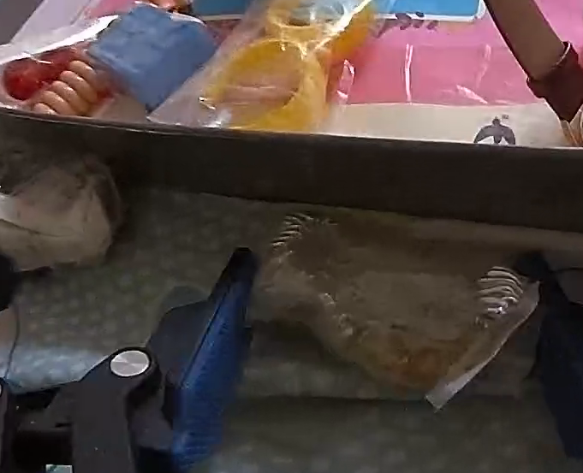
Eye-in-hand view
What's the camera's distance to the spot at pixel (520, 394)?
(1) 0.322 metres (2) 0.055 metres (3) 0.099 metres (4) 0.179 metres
(3) 0.099 metres
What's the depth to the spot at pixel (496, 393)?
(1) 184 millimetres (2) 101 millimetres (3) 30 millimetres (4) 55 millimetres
(2) 101 millimetres
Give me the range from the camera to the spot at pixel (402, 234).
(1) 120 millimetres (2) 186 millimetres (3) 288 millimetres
(1) 120 millimetres
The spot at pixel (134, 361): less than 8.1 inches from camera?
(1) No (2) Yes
(2) Yes
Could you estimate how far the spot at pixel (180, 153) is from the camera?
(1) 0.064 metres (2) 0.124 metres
(2) 0.124 metres
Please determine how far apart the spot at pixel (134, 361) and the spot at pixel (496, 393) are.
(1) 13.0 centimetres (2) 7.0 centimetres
(2) 7.0 centimetres
